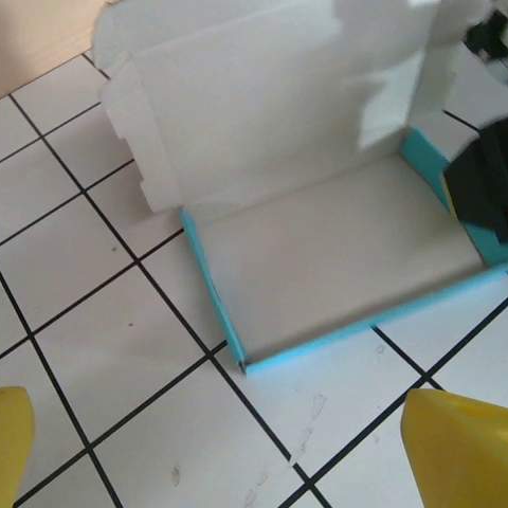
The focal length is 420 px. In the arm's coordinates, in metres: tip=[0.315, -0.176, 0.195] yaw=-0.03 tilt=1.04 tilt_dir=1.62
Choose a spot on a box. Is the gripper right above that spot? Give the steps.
Box: pixel (340, 265)
Where the gripper would land: (256, 480)
Error right in the picture ~ 0.071 m
Error up in the picture ~ 0.142 m
Picture right, in the arm's axes = (cos(yaw), sin(yaw)) = (cos(-0.03), sin(-0.03)) = (1.000, -0.030)
Picture up, in the arm's axes = (-sin(yaw), cos(yaw)) = (0.030, 1.000)
Move = error right * picture right + error up * picture up = 0.071 * (1.000, -0.030) + 0.142 * (0.030, 1.000) = (0.075, 0.140) m
Target = tip + move = (0.315, -0.176) + (0.075, 0.140) = (0.390, -0.036) m
Distance to move = sqrt(0.075**2 + 0.140**2) = 0.159 m
Lined up (within 0.02 m)? 0.159 >= 0.02, so no
